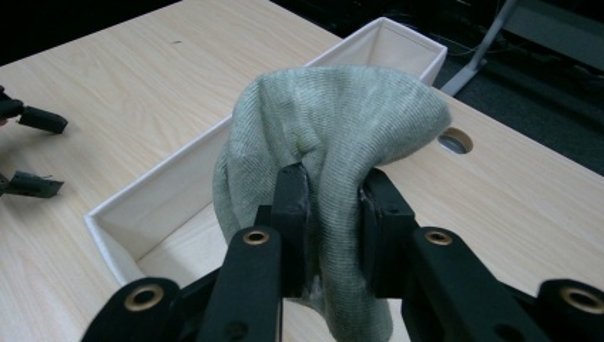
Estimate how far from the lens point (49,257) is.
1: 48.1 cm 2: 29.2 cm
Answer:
2
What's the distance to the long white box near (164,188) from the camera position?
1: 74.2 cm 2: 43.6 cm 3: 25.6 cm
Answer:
3
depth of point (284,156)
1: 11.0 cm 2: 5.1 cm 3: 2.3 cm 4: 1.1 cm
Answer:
1
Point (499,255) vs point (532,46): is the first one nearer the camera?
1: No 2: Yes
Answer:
2
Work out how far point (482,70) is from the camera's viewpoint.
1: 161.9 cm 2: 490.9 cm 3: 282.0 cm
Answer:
1
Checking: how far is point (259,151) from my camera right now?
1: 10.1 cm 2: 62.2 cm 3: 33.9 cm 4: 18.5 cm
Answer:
1
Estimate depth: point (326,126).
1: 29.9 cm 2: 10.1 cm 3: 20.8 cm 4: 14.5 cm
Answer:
2
